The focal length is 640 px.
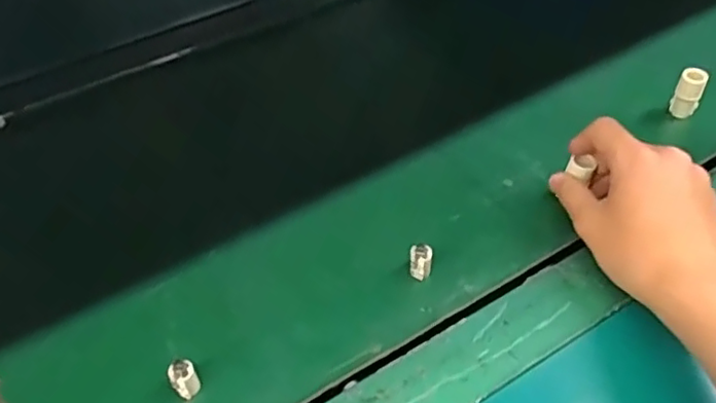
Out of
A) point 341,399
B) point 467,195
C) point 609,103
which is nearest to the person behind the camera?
point 341,399

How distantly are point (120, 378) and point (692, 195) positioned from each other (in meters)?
0.37

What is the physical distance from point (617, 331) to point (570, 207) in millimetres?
87

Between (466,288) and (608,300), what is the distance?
90 millimetres

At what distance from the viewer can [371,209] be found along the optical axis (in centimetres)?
48.2

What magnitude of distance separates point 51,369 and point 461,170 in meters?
0.33

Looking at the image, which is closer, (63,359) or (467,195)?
(63,359)

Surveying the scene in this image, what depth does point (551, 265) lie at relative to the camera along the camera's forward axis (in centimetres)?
43.8

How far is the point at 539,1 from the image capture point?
0.81 meters

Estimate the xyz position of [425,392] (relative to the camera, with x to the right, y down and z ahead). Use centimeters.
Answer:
(4.0, 11.3, 37.7)

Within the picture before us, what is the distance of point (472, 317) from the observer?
16.11 inches

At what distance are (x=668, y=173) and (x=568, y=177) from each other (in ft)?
0.25

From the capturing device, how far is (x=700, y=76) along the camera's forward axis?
20.44 inches

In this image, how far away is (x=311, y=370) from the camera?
0.40 m

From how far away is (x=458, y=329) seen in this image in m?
0.40

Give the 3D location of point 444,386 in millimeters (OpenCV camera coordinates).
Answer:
(52, 110, 380)

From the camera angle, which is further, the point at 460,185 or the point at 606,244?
the point at 460,185

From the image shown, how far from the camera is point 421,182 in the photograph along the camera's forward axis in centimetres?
50.2

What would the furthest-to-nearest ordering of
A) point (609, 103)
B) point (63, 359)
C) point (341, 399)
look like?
point (609, 103), point (63, 359), point (341, 399)

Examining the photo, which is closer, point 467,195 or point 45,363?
point 45,363

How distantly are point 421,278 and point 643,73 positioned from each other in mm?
302

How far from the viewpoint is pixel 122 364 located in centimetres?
40.3

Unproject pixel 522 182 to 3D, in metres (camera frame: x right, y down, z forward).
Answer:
(0.128, -0.015, 0.497)
